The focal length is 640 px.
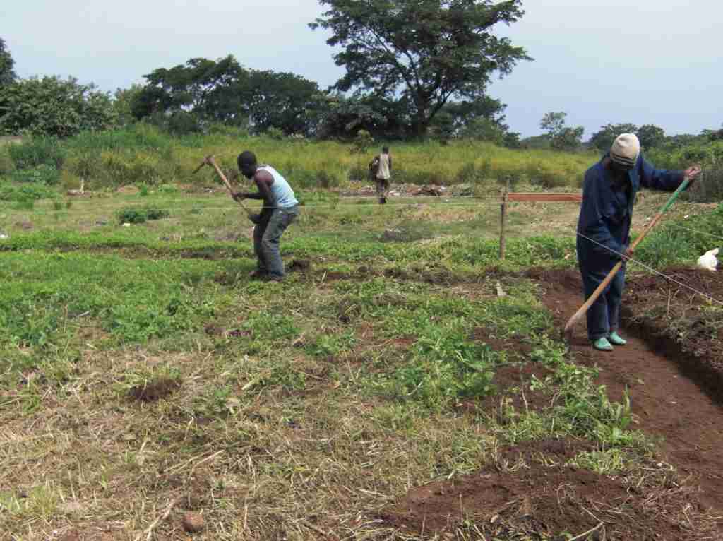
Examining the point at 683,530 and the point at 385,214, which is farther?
the point at 385,214

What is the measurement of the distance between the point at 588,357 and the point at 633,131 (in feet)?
95.6

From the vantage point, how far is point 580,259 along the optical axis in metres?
4.83

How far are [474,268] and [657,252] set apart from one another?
2119 mm

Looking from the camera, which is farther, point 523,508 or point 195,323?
point 195,323

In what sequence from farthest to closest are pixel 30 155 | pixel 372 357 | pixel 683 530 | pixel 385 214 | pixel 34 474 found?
pixel 30 155 → pixel 385 214 → pixel 372 357 → pixel 34 474 → pixel 683 530

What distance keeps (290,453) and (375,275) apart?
3.84m

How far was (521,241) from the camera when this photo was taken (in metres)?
8.53

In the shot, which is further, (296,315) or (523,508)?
(296,315)

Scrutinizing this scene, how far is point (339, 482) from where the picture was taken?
3.22 meters

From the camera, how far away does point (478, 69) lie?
26750mm

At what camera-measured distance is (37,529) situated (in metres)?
2.92

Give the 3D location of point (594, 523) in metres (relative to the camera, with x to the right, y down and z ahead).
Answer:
(1.01, 1.10, 2.80)

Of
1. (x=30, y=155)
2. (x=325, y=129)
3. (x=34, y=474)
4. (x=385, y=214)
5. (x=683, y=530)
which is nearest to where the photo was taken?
(x=683, y=530)

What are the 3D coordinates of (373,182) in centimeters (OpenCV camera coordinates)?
(31, -233, 1705)

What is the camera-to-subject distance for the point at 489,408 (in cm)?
386

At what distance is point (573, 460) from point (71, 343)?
3742mm

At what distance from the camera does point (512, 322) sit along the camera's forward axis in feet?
17.2

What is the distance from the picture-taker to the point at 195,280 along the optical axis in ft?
22.4

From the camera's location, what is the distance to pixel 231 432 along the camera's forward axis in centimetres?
360

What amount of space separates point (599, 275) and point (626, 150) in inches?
36.4

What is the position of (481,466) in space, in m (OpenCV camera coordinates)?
(0.61, 1.00, 3.28)

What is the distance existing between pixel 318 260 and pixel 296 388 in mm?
3881
